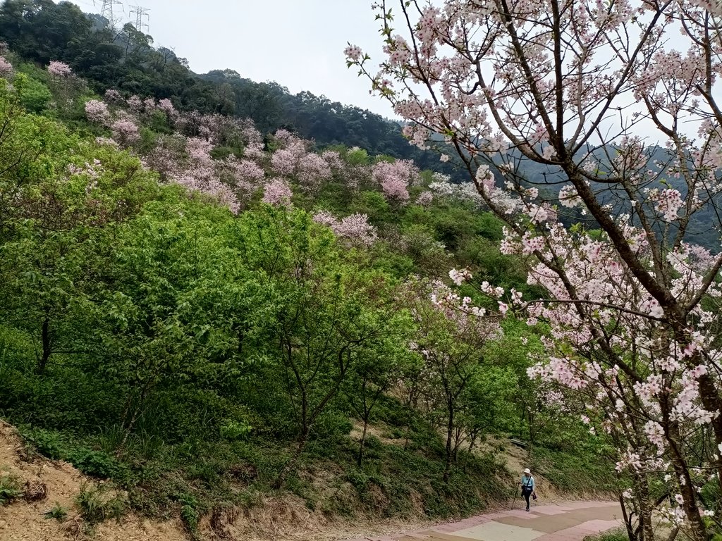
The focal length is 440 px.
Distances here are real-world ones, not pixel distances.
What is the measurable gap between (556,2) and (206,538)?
798 centimetres

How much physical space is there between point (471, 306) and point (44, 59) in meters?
55.6

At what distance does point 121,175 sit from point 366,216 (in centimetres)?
1744

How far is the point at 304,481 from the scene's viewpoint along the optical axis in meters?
9.73

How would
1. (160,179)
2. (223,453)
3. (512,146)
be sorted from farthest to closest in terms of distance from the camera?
(160,179) > (223,453) > (512,146)

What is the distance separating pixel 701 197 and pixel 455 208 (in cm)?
3601

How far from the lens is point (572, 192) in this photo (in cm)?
352

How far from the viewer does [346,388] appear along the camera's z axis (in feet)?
44.1

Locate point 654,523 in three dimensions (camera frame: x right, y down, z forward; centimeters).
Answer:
(910, 784, 1378)

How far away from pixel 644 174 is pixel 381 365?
25.7 ft

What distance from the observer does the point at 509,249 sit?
445 cm

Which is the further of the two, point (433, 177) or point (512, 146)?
point (433, 177)

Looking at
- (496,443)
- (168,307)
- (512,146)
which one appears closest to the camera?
(512,146)

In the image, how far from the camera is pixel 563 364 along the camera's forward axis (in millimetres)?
4043

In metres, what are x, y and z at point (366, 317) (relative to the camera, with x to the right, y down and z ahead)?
(0.11, 0.96, 9.11)

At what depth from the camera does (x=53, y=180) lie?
842 cm

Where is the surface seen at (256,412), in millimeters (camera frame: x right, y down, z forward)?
(-2699, 3663, 11461)

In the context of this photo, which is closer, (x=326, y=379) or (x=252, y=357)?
(x=252, y=357)

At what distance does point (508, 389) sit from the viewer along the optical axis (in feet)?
42.6

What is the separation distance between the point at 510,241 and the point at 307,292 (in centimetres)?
524

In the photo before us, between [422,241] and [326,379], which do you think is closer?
[326,379]

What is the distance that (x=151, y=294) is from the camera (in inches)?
277

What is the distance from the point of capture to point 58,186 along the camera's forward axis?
8344 millimetres
